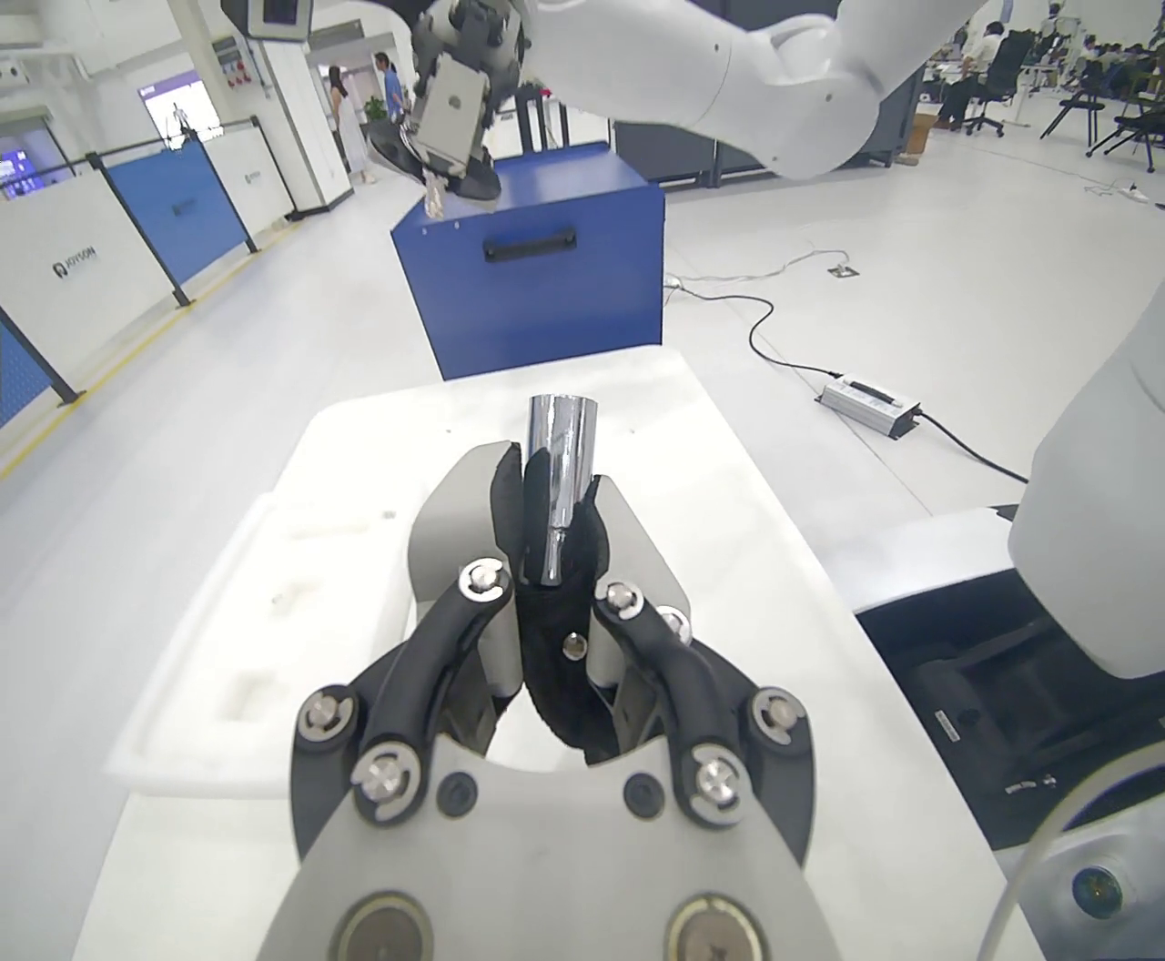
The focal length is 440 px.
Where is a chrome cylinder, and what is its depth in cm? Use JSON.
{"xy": [560, 439], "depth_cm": 12.3}
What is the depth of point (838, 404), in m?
1.424
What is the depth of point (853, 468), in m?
1.262
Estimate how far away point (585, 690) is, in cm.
10.7
